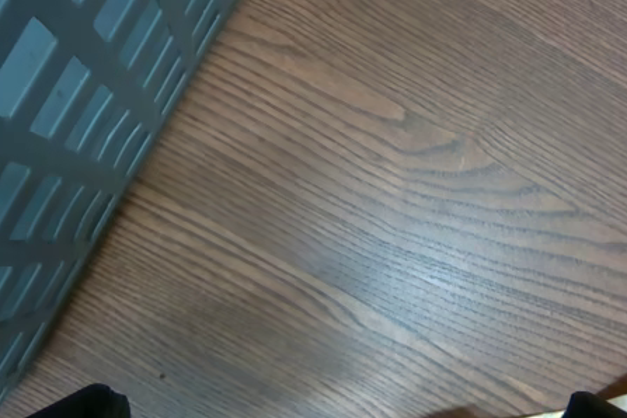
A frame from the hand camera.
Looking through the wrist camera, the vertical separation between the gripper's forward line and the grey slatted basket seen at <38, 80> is two inches up.
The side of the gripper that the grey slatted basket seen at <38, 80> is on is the left.
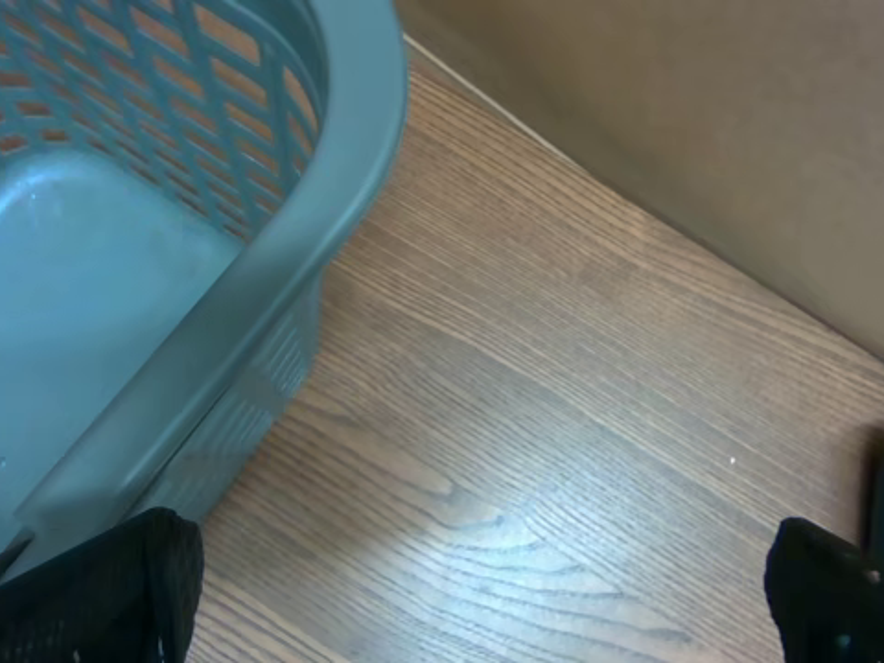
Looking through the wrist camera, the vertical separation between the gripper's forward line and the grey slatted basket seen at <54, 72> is two inches up.
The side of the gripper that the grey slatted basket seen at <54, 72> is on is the left.
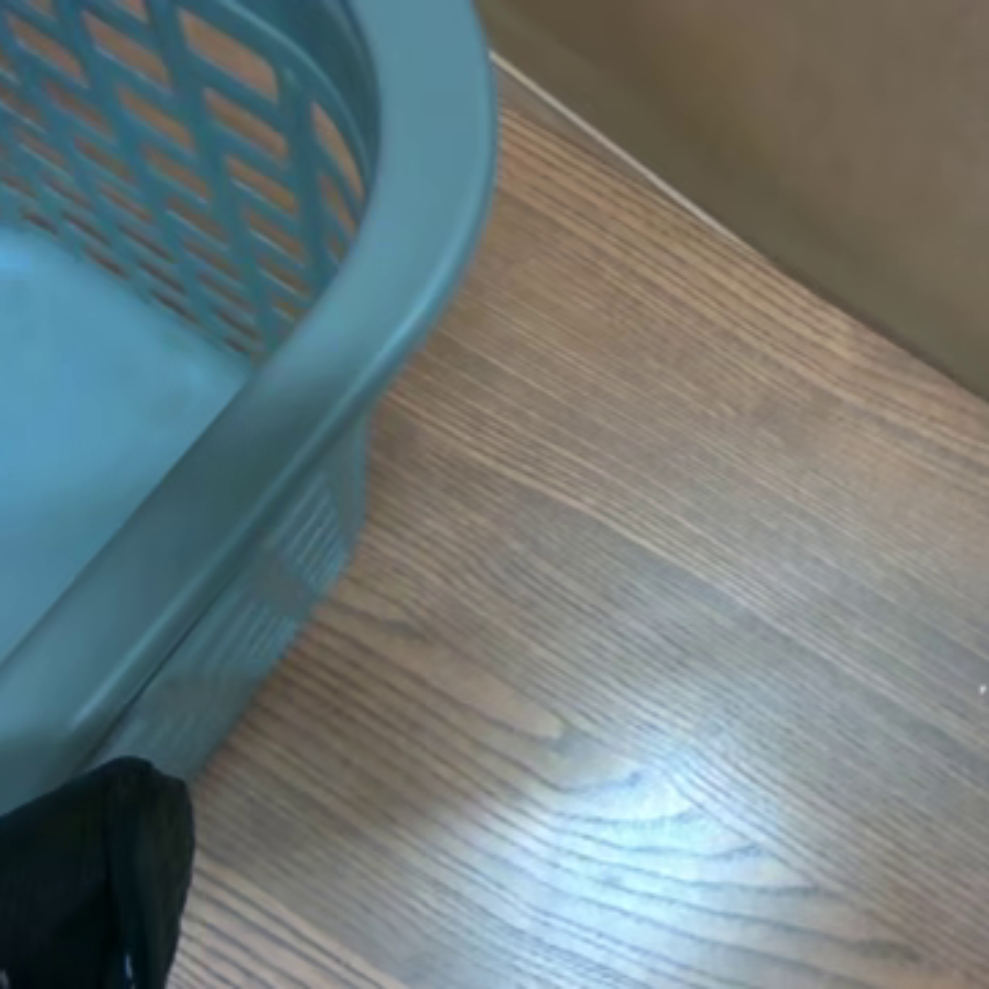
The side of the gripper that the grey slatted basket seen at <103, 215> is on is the left.
